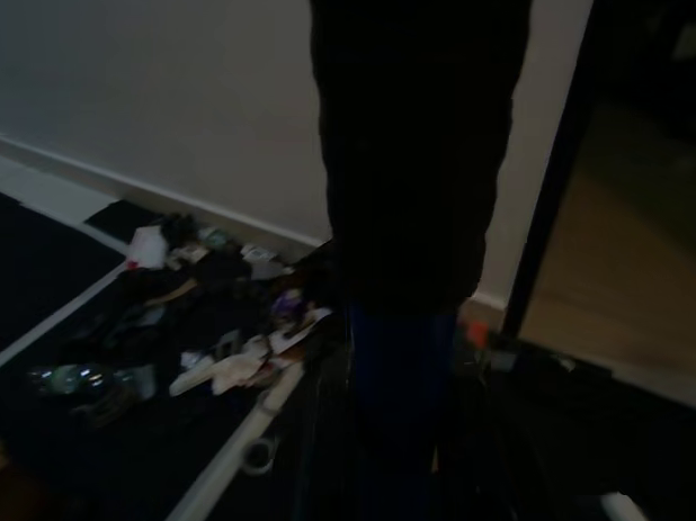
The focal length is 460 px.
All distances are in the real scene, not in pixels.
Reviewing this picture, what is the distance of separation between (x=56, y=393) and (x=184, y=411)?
10.30 inches

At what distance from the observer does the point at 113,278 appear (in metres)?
1.195

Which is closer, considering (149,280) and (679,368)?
(679,368)

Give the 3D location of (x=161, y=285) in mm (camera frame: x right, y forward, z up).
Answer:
(-466, 1148, -62)

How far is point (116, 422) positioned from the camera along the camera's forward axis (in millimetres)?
881

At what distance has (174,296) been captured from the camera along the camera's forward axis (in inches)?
44.04

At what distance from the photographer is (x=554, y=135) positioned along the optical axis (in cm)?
67.2

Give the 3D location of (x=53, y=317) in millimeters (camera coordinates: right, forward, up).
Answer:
(-709, 1102, -138)

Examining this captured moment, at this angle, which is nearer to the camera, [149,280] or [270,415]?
[270,415]

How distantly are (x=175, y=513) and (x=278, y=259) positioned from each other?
24.37 inches

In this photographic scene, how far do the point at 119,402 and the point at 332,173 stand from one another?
0.971 meters

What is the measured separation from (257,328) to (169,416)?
0.813 feet

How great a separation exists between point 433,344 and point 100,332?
1.119 meters

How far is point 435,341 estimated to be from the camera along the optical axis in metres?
0.068

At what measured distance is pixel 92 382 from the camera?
915 millimetres

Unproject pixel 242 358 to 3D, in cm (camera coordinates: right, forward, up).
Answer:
(-21.1, 92.1, -19.6)

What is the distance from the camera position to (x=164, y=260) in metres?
1.219

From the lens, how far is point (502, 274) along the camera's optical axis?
35.27 inches

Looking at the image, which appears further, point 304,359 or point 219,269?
point 219,269

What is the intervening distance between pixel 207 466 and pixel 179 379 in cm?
19.4

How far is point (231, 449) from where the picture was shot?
2.716 ft
